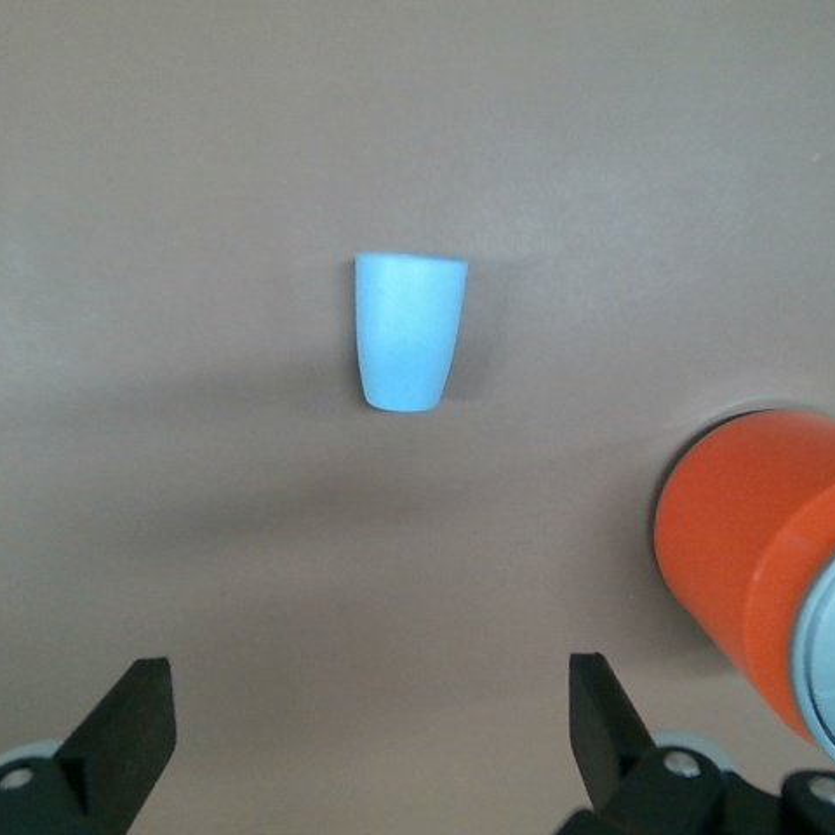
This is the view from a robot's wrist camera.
tool tip to the light-blue cup - 306 mm.
